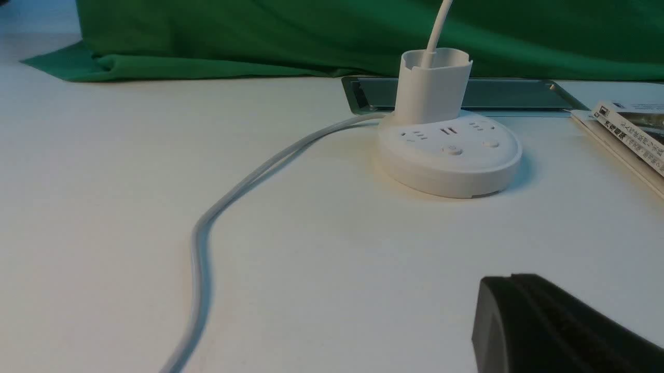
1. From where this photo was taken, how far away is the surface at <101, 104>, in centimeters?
I'd say 52.1 centimeters.
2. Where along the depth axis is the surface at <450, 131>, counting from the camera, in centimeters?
43.9 centimeters from the camera.
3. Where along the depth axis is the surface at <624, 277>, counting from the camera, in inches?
13.5 inches from the camera.
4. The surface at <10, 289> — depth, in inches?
Depth: 12.0 inches.
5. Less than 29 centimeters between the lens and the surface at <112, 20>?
no
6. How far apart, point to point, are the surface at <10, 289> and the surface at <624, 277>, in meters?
About 0.423 meters apart.
